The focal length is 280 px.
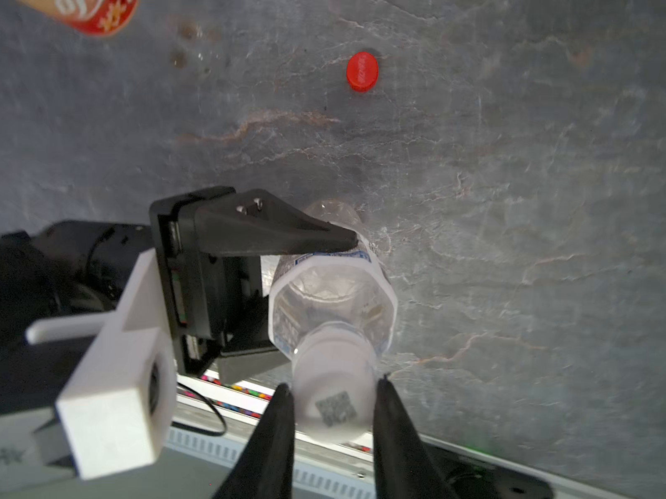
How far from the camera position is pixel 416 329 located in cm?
31.7

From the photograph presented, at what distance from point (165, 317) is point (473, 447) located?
0.377m

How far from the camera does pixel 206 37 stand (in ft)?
0.865

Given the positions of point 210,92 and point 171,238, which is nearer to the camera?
point 171,238

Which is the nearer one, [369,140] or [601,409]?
[369,140]

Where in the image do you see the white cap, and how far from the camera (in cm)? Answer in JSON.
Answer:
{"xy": [334, 401], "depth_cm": 8.8}

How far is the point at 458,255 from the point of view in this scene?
0.294 metres

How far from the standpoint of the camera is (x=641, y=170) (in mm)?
263

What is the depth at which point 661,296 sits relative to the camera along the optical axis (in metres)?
0.289

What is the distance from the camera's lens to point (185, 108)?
0.280 m

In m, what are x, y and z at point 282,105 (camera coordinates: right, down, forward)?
(-0.049, -0.133, 0.272)

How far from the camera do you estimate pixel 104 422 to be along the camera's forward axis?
3.22 inches

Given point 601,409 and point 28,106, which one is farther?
point 601,409

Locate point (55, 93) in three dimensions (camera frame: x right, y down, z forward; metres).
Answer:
(-0.291, -0.153, 0.287)

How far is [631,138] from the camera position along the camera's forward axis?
0.257 m

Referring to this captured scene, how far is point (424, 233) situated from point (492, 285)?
90 millimetres

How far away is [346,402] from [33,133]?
1.392 ft

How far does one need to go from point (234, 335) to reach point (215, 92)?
22.6 centimetres
